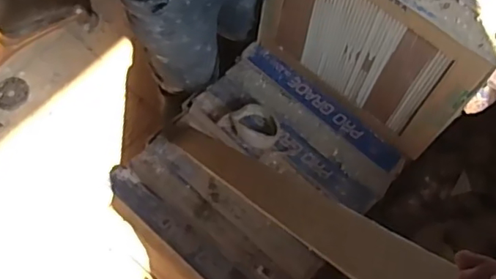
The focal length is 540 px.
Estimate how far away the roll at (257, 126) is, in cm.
108.3
